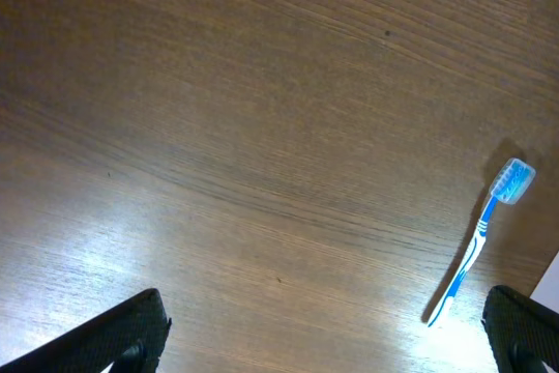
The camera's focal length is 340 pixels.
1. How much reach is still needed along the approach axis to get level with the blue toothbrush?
0.183 meters.
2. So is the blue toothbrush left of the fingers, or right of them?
Right.
